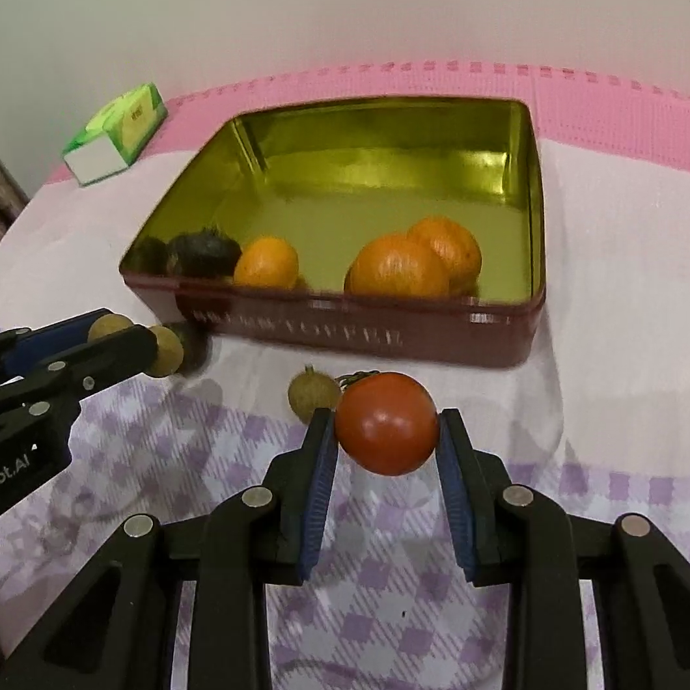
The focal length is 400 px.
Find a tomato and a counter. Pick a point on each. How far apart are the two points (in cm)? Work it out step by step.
Tomato: pixel (386, 423), depth ≈ 10.7 cm
Counter: pixel (681, 332), depth ≈ 17.6 cm
Gap across the image ≈ 16.5 cm
Depth gap = 17.6 - 10.7 = 6.9 cm
Straight-line distance = √(gap across the image² + depth gap²) = √(16.5² + 6.9²) = 17.9 cm
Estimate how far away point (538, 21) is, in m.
0.31
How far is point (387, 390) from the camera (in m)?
0.11
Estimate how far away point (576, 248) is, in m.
0.22
